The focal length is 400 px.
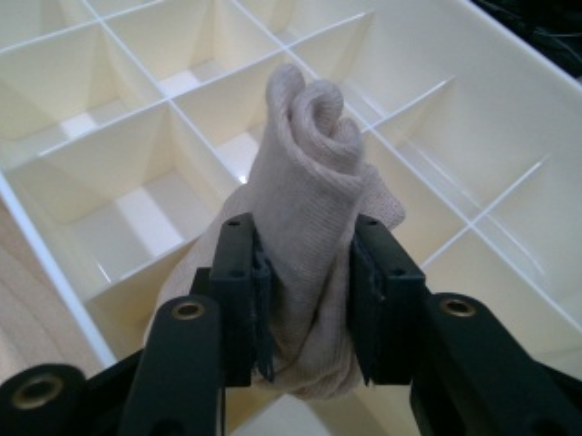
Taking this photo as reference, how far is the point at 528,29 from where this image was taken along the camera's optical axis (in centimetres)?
146.3

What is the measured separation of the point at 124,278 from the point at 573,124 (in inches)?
7.33

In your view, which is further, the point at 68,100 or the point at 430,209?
the point at 68,100

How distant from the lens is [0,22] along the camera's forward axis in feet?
0.634

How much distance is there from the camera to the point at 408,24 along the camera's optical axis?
20.2 centimetres

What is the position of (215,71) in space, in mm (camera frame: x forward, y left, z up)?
(234, 45, 88)

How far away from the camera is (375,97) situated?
238mm

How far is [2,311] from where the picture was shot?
15.4 cm

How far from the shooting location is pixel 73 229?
17.3 centimetres

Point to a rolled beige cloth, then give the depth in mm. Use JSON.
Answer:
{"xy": [310, 208], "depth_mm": 80}

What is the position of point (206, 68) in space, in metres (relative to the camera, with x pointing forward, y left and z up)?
(0.234, 0.051, 0.090)

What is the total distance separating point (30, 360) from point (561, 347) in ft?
0.673

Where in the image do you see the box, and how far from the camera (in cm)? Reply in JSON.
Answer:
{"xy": [521, 118], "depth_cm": 18.5}

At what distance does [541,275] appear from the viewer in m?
0.206

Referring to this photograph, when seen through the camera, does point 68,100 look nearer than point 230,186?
No

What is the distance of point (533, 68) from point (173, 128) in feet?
0.509

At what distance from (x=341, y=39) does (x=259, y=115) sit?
5.9cm

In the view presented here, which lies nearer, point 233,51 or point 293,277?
point 293,277

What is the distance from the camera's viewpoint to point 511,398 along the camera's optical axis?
0.169ft
